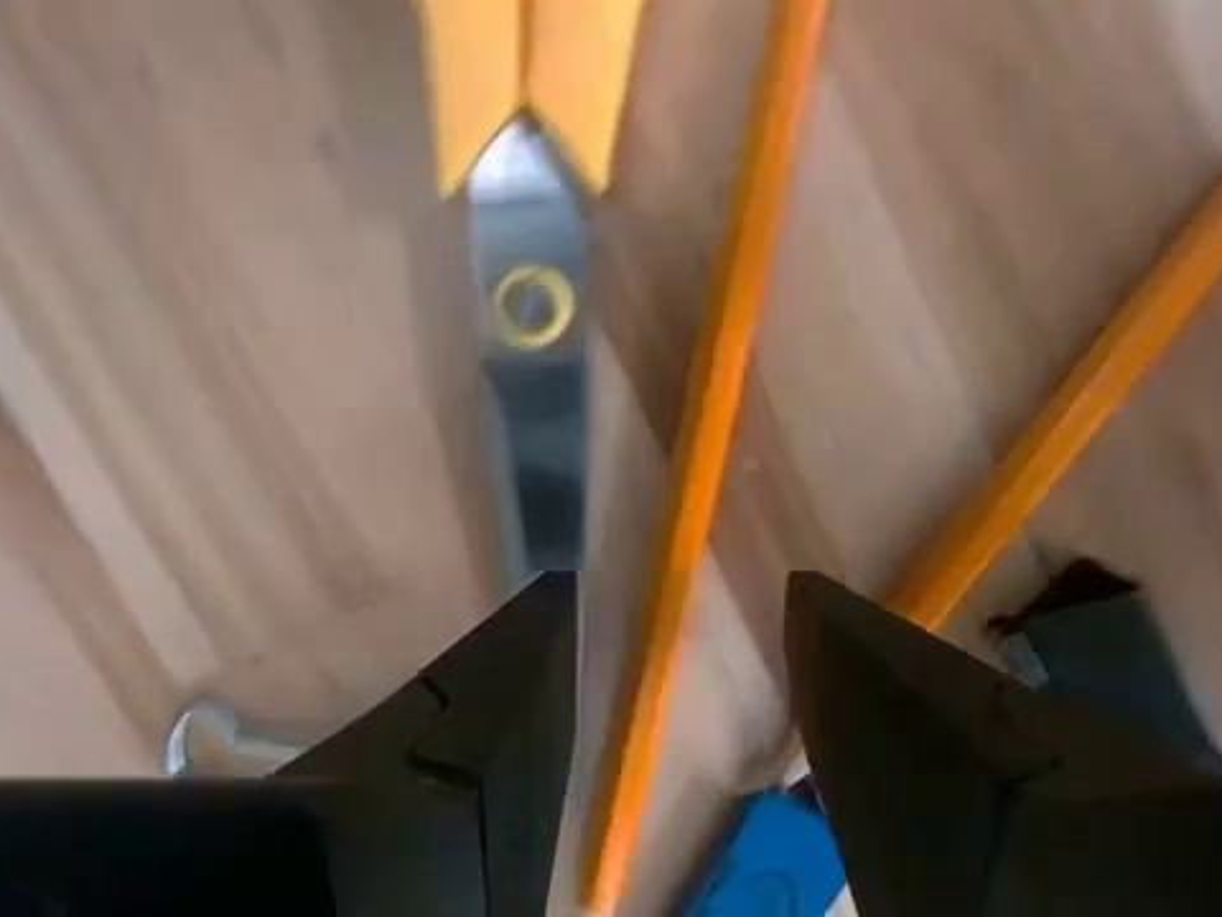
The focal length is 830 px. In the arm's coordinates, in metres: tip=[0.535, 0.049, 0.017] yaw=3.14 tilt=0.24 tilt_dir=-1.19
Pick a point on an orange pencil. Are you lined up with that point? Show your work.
Orange pencil: at (709, 436)
Spot straight below the gripper: (696, 585)
Offset right in the image ≈ 0.001 m
Offset up in the image ≈ 0.021 m
Image right, in the arm's axes = (cos(yaw), sin(yaw)) = (cos(3.14), sin(3.14)) = (-1.000, 0.002)
Image up, in the arm's axes = (-sin(yaw), cos(yaw)) = (-0.002, -1.000)
Move = offset right * image right + offset up * image up = 0.001 * (-1.000, 0.002) + 0.021 * (-0.002, -1.000) = (-0.001, -0.021) m
Goal = tip + move = (0.535, 0.049) + (-0.001, -0.021) = (0.534, 0.028) m
Distance to move = sqrt((-0.001)^2 + (-0.021)^2) = 0.021 m
Lined up (within 0.02 m)? 0.021 >= 0.02, so no
